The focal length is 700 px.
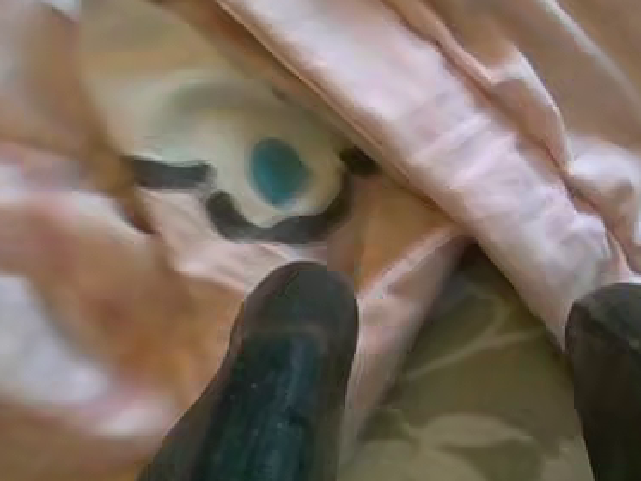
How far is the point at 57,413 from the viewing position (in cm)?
20.4

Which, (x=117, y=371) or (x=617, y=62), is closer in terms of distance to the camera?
(x=117, y=371)

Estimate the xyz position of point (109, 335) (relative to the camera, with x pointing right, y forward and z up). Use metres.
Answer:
(-0.062, 0.216, -0.029)

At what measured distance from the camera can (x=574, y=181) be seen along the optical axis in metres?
0.235

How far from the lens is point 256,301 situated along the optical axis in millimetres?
98

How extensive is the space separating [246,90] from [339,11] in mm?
40

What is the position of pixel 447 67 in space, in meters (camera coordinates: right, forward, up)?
(0.043, 0.236, 0.059)

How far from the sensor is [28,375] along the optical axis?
20.5cm

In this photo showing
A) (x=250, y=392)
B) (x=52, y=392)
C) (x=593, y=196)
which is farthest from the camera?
(x=593, y=196)

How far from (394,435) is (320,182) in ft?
0.319

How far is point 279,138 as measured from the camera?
0.233 m

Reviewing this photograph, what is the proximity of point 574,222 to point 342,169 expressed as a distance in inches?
3.18

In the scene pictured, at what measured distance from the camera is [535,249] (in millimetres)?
217

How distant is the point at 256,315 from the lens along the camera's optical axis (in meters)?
0.090

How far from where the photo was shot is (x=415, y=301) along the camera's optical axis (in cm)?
21.5

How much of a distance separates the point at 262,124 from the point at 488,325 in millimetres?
106

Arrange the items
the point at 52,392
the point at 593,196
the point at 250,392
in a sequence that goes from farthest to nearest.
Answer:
1. the point at 593,196
2. the point at 52,392
3. the point at 250,392

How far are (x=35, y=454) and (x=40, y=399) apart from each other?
16 mm

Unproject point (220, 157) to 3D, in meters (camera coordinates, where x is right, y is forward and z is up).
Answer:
(-0.031, 0.228, 0.026)

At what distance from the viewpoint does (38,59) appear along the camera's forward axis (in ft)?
0.847

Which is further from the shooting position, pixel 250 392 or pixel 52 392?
pixel 52 392

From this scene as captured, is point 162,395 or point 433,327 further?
point 433,327

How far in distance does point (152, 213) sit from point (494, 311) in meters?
0.121
